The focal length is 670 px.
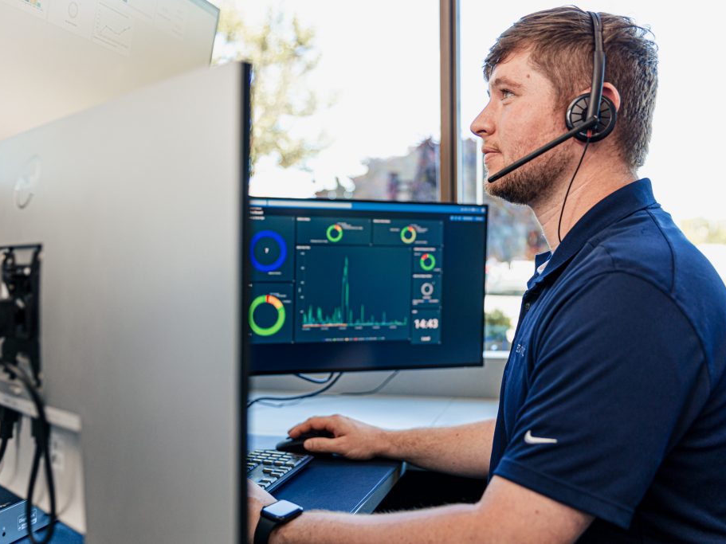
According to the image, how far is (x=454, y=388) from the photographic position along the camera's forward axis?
191 centimetres

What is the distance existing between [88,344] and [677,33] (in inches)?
74.5

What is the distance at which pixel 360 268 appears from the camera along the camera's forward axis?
1.51 m

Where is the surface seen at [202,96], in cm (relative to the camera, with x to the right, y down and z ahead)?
(-11, -12, 45)

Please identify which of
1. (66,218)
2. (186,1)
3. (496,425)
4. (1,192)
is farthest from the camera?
(186,1)

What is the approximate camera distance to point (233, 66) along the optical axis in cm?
44

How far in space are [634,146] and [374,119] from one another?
1.22 meters

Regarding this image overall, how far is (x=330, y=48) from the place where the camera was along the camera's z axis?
7.79 feet

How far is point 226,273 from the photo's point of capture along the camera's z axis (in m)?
0.44

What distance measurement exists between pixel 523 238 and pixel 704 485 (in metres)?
1.27

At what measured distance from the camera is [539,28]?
46.4 inches

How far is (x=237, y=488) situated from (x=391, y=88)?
195 centimetres

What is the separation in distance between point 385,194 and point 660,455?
1591 mm

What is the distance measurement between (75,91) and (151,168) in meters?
0.92

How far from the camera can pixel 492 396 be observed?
1.89 metres

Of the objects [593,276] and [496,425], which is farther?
[496,425]

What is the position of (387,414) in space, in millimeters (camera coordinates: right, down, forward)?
(61, 354, 1668)

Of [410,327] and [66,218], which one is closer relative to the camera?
[66,218]

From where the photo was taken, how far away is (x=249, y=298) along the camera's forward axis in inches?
17.4

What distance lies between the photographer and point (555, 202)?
1.18 metres

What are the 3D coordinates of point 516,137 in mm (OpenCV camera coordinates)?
(270, -236, 1185)

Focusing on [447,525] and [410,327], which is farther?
[410,327]

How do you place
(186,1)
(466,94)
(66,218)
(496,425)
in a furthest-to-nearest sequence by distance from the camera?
(466,94)
(186,1)
(496,425)
(66,218)
